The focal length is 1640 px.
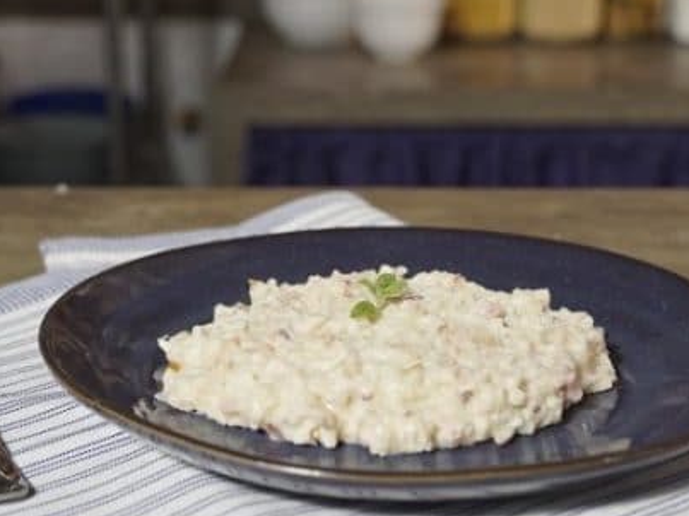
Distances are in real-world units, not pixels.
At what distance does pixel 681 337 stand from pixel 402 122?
146 cm

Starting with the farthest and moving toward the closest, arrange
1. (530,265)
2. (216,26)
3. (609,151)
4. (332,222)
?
(216,26), (609,151), (332,222), (530,265)

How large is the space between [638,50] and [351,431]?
6.41 feet

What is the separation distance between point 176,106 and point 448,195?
1.79 meters

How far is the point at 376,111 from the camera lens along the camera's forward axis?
2262 millimetres

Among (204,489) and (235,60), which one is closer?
(204,489)

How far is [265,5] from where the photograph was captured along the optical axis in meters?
2.63

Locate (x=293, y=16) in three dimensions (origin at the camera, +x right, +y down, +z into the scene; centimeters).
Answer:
(-8, -38, 257)

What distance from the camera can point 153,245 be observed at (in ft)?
3.52

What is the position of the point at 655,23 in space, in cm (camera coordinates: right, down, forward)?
(50, -38, 266)

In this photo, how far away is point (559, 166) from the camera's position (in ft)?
7.45

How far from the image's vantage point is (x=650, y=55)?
2515 mm

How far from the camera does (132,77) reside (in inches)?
116

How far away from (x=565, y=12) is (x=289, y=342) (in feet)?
6.30

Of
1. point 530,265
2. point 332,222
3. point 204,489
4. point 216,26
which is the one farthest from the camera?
point 216,26

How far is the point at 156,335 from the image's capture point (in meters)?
0.85

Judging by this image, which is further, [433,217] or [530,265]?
[433,217]

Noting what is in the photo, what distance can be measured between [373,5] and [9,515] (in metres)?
1.83

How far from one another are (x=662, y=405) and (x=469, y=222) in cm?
42

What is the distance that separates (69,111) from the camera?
2827 mm

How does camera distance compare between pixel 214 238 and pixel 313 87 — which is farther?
pixel 313 87

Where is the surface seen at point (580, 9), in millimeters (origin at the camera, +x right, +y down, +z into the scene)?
(374, -394, 2596)

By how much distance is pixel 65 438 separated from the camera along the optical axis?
771 millimetres
